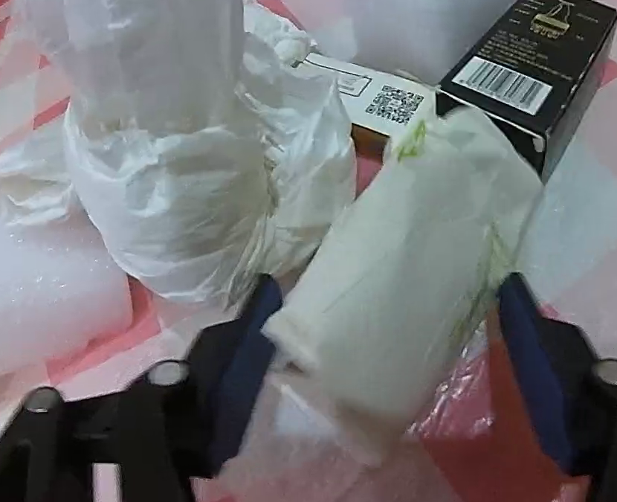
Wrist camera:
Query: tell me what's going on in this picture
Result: a dark two-fingered gripper is reaching around a whitish packet with green marks, with white plastic bags and a couple of boxes on a red and white checked surface behind it.
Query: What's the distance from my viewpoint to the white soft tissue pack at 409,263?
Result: 3.8 in
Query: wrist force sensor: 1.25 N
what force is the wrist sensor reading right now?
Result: the wrist force sensor reads 1.25 N.
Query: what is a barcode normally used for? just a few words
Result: scanning to identify a product
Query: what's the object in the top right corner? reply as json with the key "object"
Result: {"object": "black box"}
